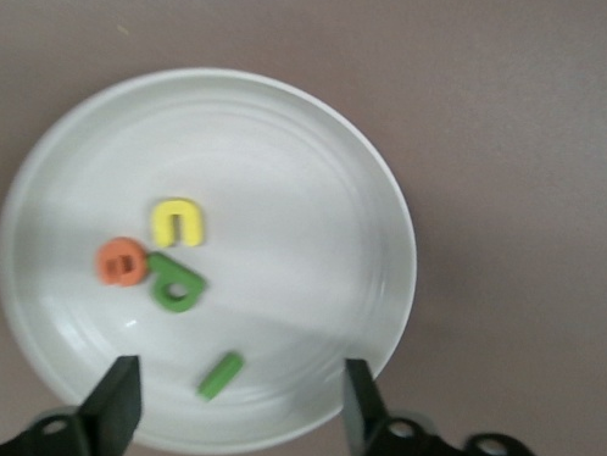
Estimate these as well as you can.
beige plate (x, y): (369, 207)
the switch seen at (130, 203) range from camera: Switch not found.
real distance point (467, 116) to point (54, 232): 21.6 centimeters.
